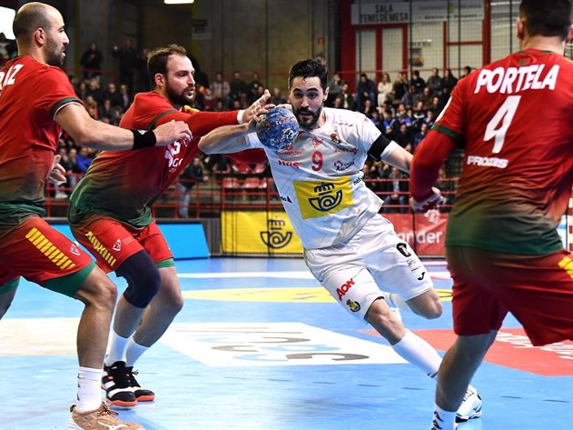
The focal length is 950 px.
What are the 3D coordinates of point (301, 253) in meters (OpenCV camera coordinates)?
(0.35, 0.93, 23.00)

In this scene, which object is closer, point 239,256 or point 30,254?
point 30,254

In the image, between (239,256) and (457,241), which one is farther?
(239,256)

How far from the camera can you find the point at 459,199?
4.32 meters

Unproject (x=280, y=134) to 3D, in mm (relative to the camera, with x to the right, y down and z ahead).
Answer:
(-39, -500, 5859)

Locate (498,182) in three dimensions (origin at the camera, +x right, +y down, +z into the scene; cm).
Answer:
(92, -14, 413)

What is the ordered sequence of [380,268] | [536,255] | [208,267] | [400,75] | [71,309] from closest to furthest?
[536,255] < [380,268] < [71,309] < [208,267] < [400,75]

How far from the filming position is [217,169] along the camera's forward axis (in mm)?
27266

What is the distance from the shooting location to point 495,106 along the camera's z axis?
13.5 ft

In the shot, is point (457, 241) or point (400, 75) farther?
point (400, 75)

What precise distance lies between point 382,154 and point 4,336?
15.6ft

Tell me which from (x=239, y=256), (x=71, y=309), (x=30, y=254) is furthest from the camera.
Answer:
(x=239, y=256)

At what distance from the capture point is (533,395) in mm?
6244

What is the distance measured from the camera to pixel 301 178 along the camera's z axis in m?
6.46

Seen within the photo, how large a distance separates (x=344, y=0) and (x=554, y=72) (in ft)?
98.5

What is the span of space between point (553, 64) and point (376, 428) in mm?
2377

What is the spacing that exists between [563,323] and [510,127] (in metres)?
0.86

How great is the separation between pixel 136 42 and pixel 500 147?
3276 cm

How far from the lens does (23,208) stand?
5234 millimetres

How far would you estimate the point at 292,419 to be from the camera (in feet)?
18.5

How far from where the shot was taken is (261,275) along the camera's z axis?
17466 mm

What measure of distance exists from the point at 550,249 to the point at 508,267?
0.19 metres

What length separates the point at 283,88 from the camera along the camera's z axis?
32.6m
